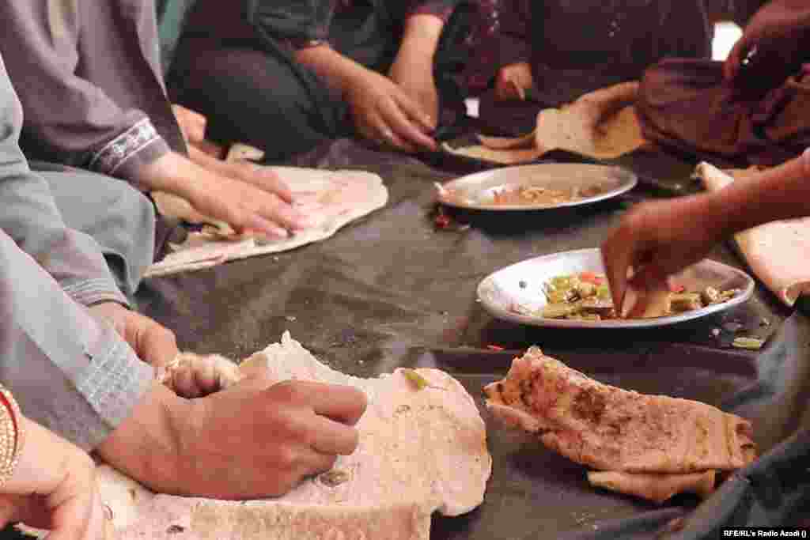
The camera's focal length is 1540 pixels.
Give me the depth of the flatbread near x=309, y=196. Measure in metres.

Depth: 1.736 m.

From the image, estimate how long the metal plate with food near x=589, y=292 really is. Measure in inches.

9.5 in, roughly.

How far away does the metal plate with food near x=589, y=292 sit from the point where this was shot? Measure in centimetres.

It's 134.3 cm away.

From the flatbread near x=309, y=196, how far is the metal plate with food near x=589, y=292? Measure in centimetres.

48.7 cm or so.

